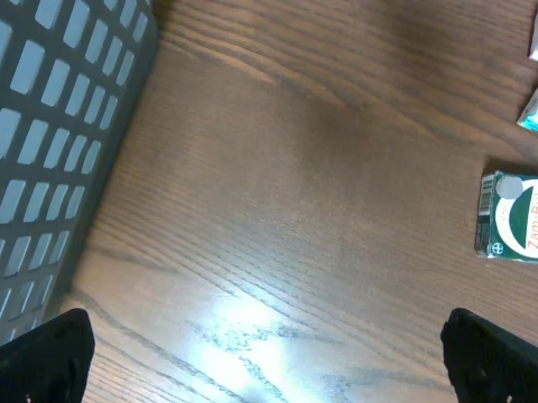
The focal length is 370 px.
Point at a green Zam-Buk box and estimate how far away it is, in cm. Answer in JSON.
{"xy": [531, 206], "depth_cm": 25.6}
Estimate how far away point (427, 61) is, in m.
0.29
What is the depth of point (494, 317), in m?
0.28
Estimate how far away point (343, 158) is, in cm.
30.0
